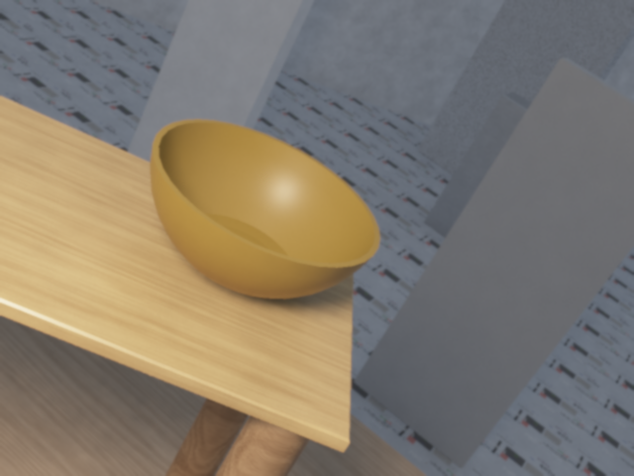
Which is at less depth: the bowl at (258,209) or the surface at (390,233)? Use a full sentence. The bowl at (258,209) and the surface at (390,233) differ in depth, and the closer of them is the bowl at (258,209).
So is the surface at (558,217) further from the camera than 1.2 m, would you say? Yes.
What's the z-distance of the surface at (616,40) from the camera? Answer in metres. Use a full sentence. Relative to the camera, the surface at (616,40) sits at a depth of 3.06 m.
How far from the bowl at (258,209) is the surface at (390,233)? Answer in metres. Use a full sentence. A straight line from the surface at (390,233) to the bowl at (258,209) would be 2.31 m long.
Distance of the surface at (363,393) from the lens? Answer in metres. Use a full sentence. The z-distance from the camera to the surface at (363,393) is 1.99 m.
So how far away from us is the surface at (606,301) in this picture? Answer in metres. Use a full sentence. From the lens, the surface at (606,301) is about 3.12 m away.
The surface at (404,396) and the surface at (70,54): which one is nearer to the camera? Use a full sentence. Comparing the surface at (404,396) and the surface at (70,54), the smaller distance from the camera belongs to the surface at (404,396).
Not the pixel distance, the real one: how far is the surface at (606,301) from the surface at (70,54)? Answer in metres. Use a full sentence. The distance of the surface at (606,301) from the surface at (70,54) is about 2.05 m.
